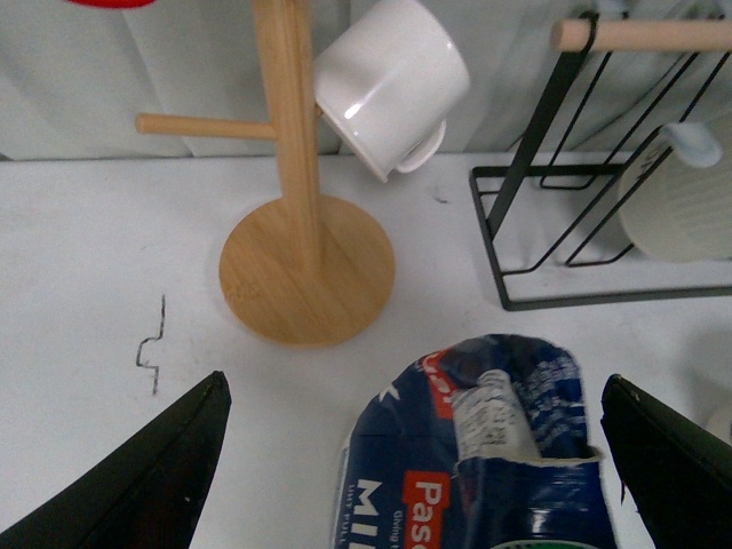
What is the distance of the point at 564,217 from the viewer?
37.6cm

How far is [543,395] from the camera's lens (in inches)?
3.81

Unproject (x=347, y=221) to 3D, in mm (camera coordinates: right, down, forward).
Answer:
(-14, -46, 351)

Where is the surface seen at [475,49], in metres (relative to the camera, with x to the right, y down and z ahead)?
(0.070, -0.148, 0.291)

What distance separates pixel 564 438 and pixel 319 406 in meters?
0.223

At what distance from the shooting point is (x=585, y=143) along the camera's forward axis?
0.386 meters

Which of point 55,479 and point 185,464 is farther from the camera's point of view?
point 55,479

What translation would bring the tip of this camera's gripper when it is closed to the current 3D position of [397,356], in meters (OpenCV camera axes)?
(0.013, 0.030, 0.212)

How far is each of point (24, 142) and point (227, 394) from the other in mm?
363

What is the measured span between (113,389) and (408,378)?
22.9cm

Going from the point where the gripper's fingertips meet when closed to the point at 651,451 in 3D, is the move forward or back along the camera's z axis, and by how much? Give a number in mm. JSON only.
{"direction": "back", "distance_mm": 18}

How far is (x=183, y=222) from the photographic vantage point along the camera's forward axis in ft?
1.173

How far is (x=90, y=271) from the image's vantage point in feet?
1.093

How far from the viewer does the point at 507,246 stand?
1.182ft

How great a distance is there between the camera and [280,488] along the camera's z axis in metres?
0.270

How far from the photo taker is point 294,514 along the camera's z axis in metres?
0.264

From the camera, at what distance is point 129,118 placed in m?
0.330

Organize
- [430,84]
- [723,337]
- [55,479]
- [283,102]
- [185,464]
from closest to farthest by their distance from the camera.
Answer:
[185,464] < [283,102] < [430,84] < [55,479] < [723,337]

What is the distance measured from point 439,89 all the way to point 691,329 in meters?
0.271

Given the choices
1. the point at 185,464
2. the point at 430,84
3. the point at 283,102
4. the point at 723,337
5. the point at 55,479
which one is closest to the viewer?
the point at 185,464

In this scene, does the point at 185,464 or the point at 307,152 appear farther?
the point at 307,152

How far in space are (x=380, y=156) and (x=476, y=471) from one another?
0.171 m

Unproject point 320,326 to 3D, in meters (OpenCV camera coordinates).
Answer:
(-0.030, 0.031, 0.309)

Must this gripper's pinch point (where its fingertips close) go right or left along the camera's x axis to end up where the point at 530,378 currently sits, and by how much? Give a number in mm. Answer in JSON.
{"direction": "right", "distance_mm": 28}

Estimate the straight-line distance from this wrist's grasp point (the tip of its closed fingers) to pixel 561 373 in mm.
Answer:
34

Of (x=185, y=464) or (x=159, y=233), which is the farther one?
(x=159, y=233)

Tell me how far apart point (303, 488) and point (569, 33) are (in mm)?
279
